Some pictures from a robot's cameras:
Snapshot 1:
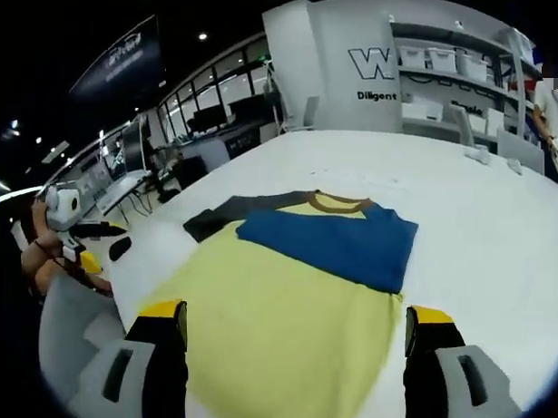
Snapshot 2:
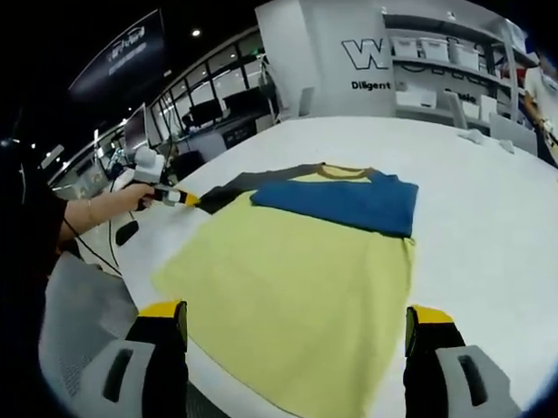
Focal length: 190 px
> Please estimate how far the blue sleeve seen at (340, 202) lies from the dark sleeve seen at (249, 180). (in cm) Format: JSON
{"value_cm": 24.5}
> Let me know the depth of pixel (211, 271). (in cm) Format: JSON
{"value_cm": 26.1}
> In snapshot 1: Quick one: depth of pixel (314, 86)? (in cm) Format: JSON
{"value_cm": 208.0}
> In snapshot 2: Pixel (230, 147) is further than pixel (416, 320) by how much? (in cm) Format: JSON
{"value_cm": 216.8}
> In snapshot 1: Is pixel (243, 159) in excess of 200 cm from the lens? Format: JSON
{"value": false}
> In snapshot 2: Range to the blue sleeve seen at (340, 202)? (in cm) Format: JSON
{"value_cm": 31.0}
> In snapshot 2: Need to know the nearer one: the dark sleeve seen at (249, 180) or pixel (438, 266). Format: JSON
{"value": "pixel (438, 266)"}
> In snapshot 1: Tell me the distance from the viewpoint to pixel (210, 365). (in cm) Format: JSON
{"value_cm": 16.0}
